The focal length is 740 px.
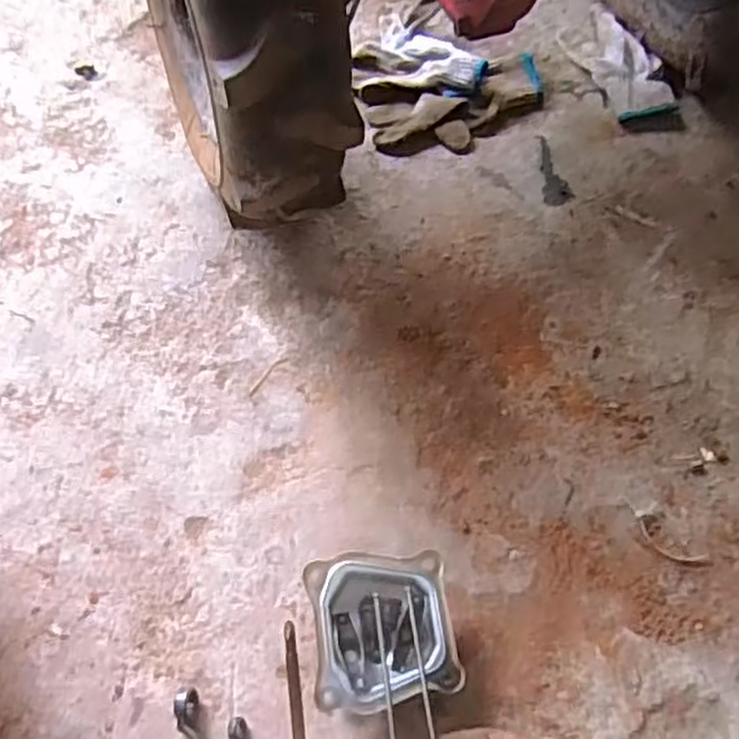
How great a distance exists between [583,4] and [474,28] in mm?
337

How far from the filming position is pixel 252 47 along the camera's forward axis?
49.4 cm

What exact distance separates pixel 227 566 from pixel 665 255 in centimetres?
53.6

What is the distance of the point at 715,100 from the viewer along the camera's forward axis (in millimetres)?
840

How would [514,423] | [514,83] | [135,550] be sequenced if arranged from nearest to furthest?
1. [135,550]
2. [514,423]
3. [514,83]

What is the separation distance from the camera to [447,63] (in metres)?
0.856

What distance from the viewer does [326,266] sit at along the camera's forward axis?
0.753m

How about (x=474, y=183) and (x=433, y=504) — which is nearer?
(x=433, y=504)

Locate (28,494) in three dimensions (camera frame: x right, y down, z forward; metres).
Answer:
(-0.288, 0.106, 0.624)

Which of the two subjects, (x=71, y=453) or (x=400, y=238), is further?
(x=400, y=238)

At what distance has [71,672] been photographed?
557mm

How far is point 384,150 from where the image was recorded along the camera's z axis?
83.2 centimetres

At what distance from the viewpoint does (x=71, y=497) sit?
2.050ft

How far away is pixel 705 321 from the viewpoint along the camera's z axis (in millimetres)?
734

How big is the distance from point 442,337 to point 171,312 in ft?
0.872

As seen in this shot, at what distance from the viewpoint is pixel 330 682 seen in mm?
521

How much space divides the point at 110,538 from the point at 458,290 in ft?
1.309

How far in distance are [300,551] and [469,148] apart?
49.6 cm

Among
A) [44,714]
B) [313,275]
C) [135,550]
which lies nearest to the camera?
[44,714]

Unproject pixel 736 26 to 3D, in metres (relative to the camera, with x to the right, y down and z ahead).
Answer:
(0.387, -0.363, 0.782)

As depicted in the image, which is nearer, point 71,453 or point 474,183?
point 71,453

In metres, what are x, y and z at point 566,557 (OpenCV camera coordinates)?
(0.164, 0.157, 0.618)

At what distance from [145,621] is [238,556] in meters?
0.085
